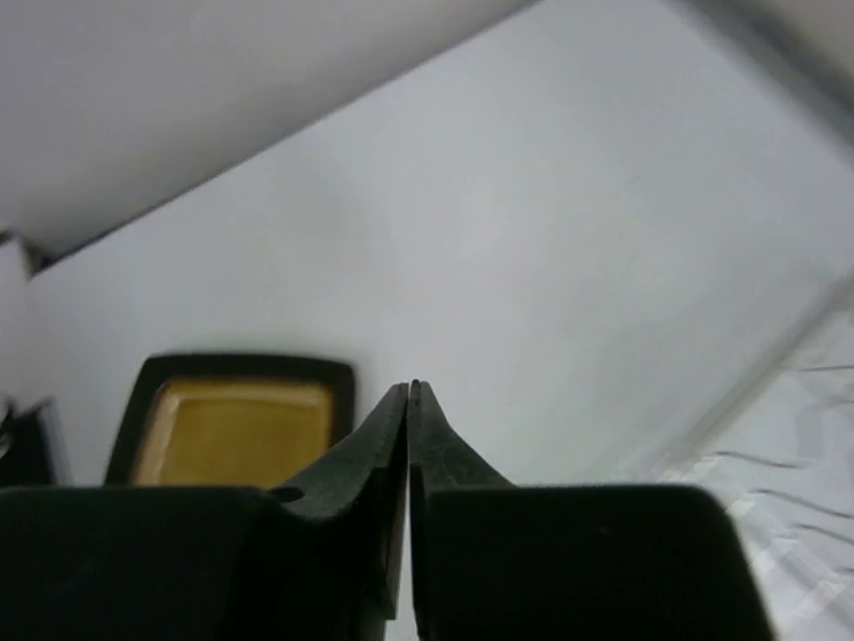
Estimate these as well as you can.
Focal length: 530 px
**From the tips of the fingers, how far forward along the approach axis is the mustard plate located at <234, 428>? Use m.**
~0.126 m

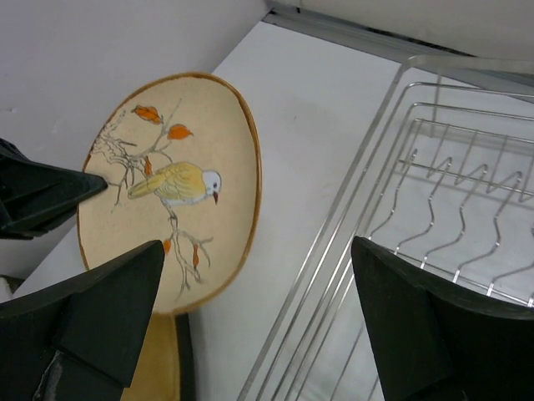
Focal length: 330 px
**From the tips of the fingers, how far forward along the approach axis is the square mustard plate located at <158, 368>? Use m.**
~0.025 m

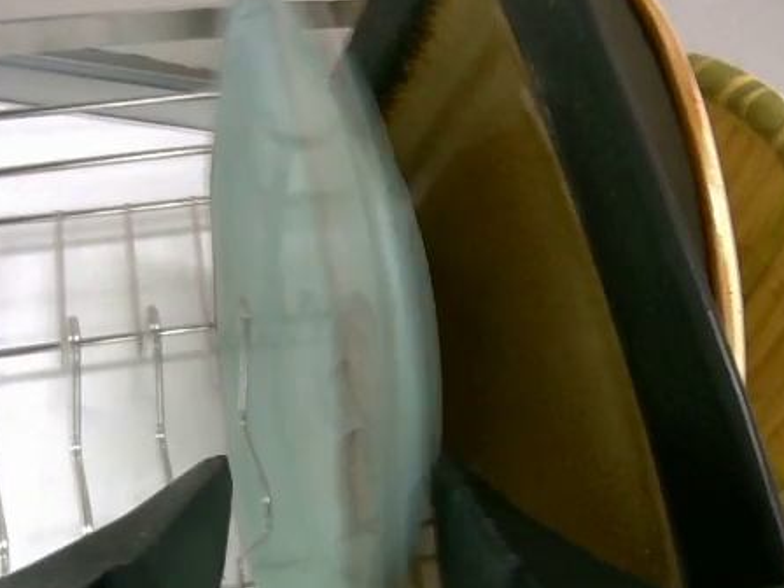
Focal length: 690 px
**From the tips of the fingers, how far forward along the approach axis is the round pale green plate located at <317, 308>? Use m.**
~0.032 m

